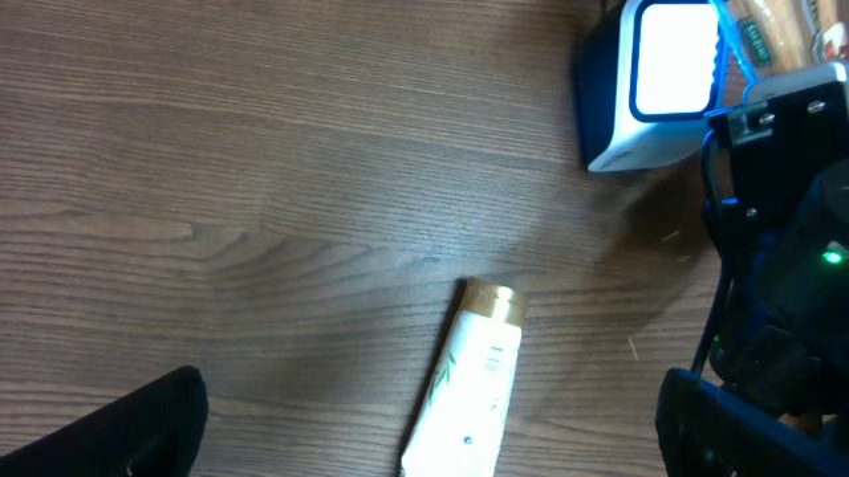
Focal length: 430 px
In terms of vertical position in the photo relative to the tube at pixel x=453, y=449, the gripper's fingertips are further up.
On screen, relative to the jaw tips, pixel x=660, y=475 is lower.
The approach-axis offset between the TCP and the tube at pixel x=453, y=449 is 13.4 centimeters.
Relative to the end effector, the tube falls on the right.
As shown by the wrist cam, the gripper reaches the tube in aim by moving down.
